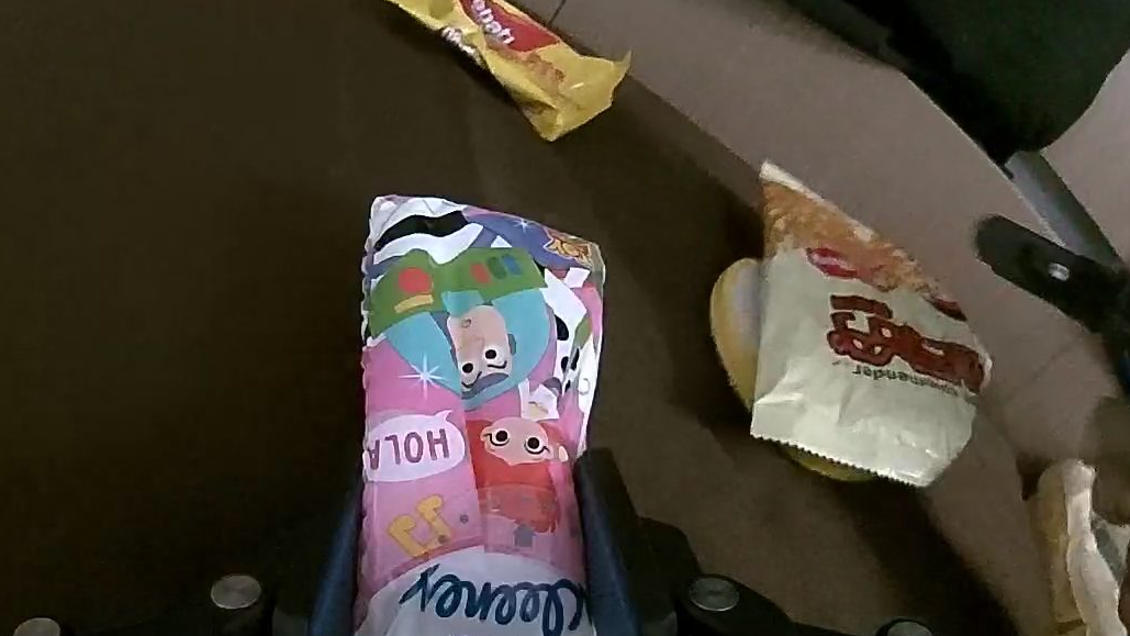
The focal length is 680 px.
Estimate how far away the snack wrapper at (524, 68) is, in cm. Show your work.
Real size: about 10.2 cm
Edge pixels: (403, 10), (606, 108)
Size in pixels = sqrt((606 - 403)^2 + (108 - 10)^2) = 225 px
Depth = focal length * real size / size in pixels = 680 * 10.2 / 225 = 30.8 cm
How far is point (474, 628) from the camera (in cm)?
8.8
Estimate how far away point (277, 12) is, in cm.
26.0
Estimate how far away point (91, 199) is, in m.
0.160
